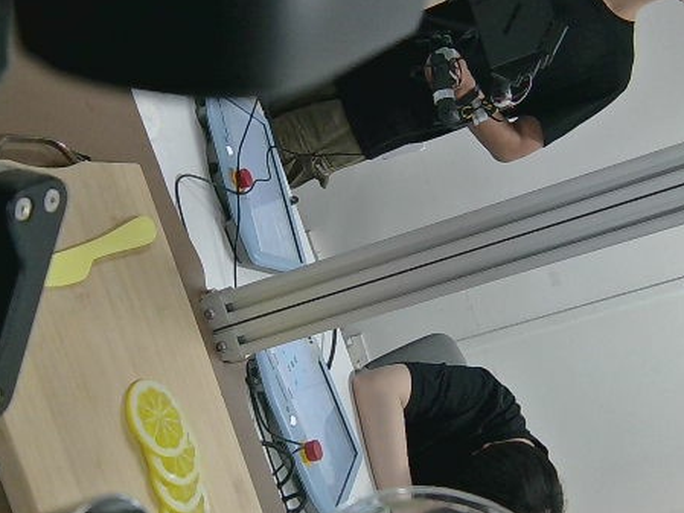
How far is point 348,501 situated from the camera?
111.7 cm

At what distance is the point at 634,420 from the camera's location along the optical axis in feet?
8.094

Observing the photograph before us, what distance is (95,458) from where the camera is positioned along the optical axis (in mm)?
437

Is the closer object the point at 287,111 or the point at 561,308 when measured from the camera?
the point at 287,111

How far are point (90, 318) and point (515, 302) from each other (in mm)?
2172

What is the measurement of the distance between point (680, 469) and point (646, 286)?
0.677 m

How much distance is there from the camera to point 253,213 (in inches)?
41.89

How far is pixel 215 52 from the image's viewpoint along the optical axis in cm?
7.2

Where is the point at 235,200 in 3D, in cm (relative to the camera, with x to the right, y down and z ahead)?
(-15.2, -8.0, 101.1)

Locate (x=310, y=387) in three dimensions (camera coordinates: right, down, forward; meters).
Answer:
(-0.048, 0.197, 1.057)

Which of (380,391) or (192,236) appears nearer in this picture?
(192,236)

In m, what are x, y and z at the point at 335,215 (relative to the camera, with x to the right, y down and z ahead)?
(-0.022, -0.151, 2.595)

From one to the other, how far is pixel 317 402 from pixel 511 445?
452 mm

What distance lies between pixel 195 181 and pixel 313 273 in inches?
15.99

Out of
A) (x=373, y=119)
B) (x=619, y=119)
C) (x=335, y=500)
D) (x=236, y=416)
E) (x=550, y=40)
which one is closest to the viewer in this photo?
(x=236, y=416)

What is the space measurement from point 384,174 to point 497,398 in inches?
48.72

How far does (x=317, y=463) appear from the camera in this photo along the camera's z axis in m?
0.996

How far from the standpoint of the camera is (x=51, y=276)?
44.8 cm

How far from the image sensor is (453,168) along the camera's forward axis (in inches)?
97.20

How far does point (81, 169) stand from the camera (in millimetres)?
521

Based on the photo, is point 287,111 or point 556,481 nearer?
point 556,481

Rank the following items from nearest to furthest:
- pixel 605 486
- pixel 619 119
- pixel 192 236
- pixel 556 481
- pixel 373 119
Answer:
pixel 192 236
pixel 556 481
pixel 373 119
pixel 619 119
pixel 605 486

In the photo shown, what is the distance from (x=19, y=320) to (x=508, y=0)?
1123 millimetres
